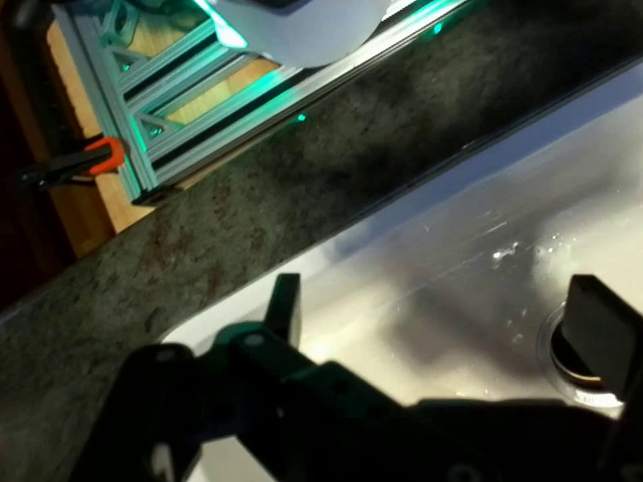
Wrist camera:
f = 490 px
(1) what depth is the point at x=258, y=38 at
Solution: 38.1 cm
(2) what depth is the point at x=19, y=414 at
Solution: 45.0 cm
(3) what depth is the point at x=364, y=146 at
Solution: 36.6 cm
